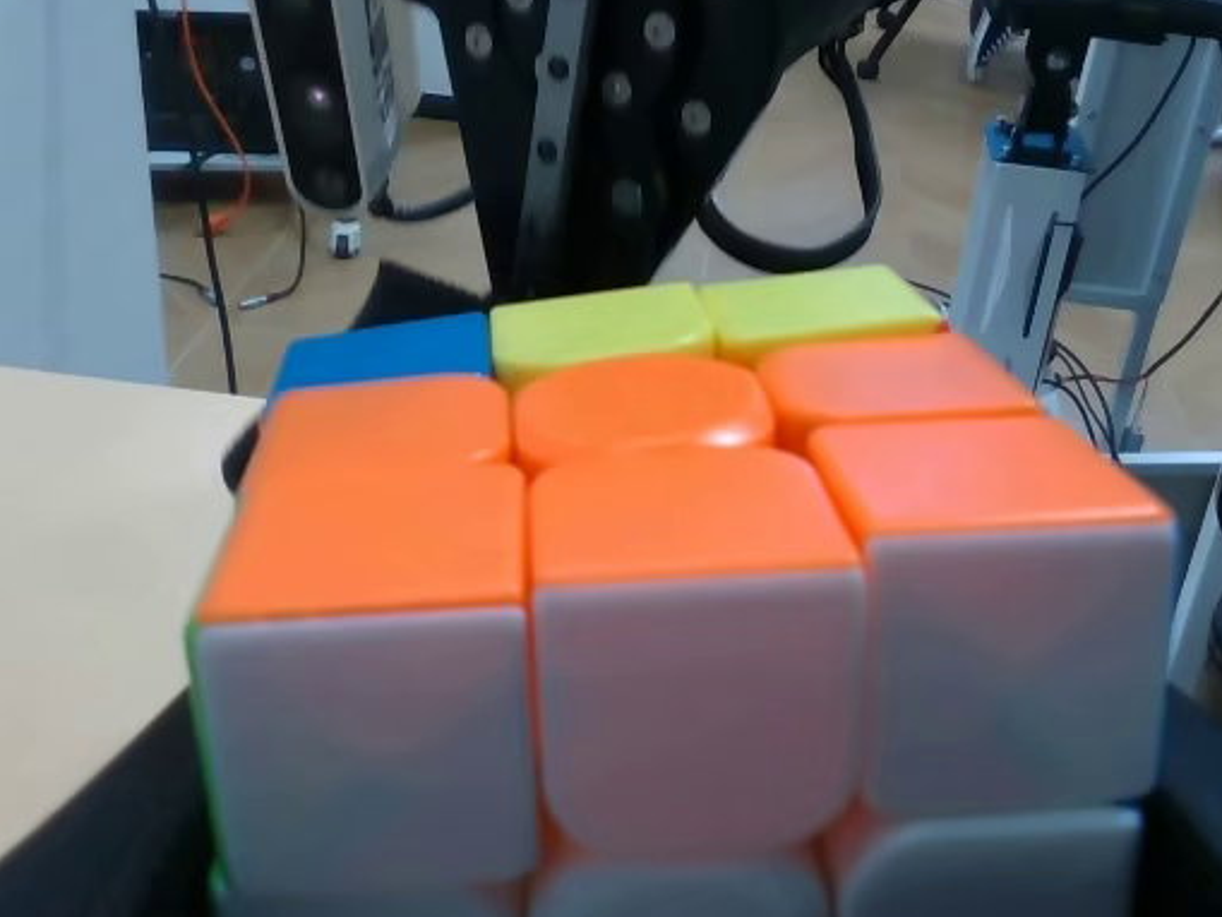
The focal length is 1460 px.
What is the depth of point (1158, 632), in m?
0.079
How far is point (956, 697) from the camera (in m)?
0.079
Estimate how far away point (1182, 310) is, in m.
2.475
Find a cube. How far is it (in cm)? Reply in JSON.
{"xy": [699, 601], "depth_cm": 7.6}
